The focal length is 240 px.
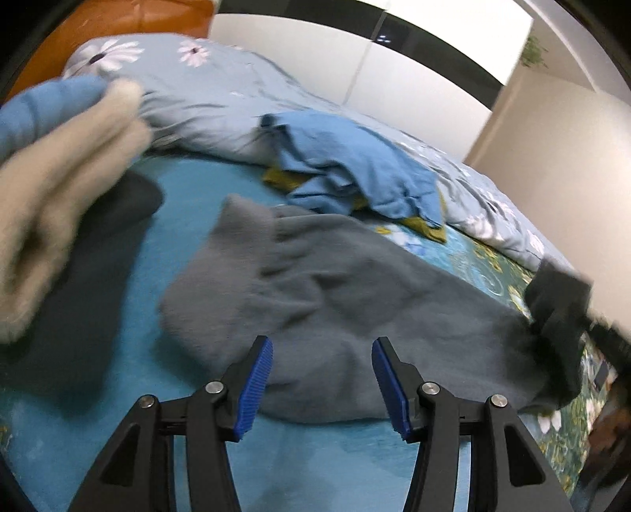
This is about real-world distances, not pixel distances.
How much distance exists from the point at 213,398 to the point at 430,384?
74 mm

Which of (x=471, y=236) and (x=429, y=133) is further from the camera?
(x=429, y=133)

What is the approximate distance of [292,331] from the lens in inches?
6.45

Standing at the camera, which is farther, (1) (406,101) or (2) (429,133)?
(2) (429,133)

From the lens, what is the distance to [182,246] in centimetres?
22.0

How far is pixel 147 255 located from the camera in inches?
7.78

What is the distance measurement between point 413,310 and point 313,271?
0.12m

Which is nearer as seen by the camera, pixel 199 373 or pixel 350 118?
pixel 199 373

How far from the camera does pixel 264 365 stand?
3.89 inches

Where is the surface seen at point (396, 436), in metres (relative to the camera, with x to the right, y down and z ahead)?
(0.062, 0.128, 0.155)

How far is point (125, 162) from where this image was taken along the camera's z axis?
122 mm

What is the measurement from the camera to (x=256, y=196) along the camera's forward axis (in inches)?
12.54

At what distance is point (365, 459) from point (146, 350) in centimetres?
18.3

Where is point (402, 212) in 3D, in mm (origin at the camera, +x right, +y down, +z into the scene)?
(137, -105, 375)

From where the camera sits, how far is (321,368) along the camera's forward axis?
0.15 metres

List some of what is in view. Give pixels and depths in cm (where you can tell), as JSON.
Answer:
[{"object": "mustard-yellow cloth", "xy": [426, 230], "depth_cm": 38.1}, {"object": "dark charcoal cloth", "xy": [87, 299]}, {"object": "grey fleece garment", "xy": [335, 299], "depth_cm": 18.7}, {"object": "cream fluffy cloth", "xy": [55, 221]}, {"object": "teal floral bedspread", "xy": [189, 221], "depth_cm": 24.7}, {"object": "pale blue cloth", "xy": [43, 106]}]

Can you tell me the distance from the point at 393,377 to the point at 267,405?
3.78 inches

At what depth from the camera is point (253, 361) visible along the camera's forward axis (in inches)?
3.56
